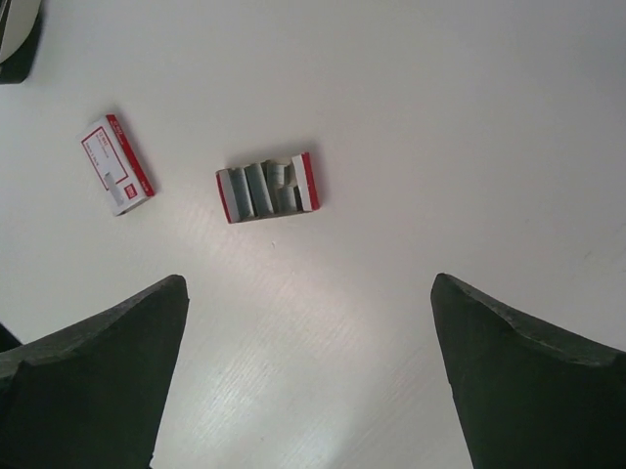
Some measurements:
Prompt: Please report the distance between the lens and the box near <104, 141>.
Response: 31.9 cm.

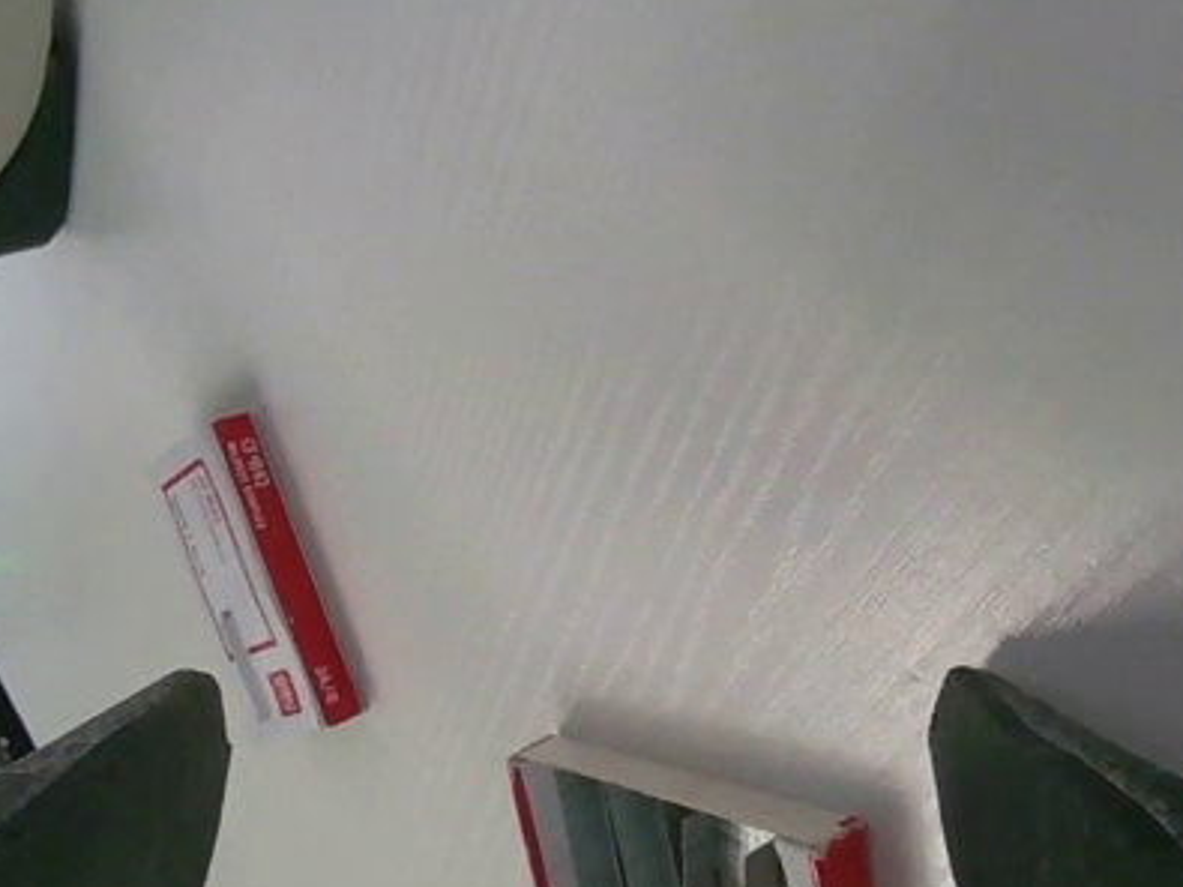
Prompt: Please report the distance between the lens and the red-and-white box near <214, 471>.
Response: 27.2 cm.

